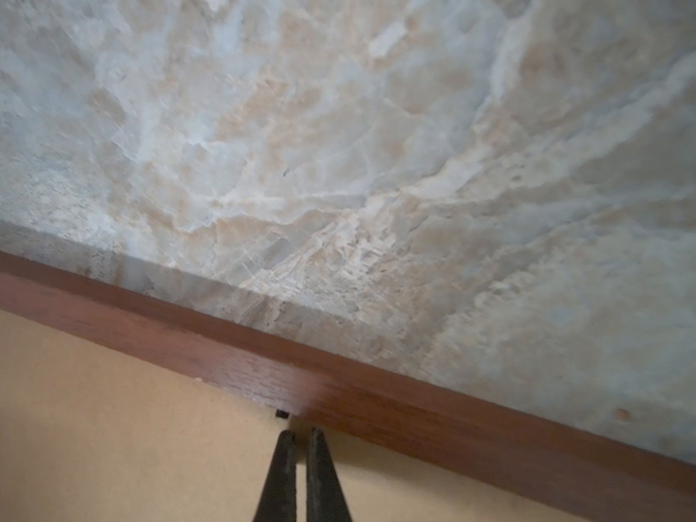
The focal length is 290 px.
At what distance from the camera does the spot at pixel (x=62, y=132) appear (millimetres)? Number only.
102
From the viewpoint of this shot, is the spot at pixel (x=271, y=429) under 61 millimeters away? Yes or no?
no
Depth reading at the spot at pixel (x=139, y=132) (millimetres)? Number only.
99
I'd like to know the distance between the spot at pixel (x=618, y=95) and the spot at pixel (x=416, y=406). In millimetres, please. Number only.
90
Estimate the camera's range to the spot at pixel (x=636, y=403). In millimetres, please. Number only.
91
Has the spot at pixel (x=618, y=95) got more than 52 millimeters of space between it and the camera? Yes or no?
yes
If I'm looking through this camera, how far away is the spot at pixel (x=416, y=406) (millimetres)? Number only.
84
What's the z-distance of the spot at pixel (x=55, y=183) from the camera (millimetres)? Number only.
103
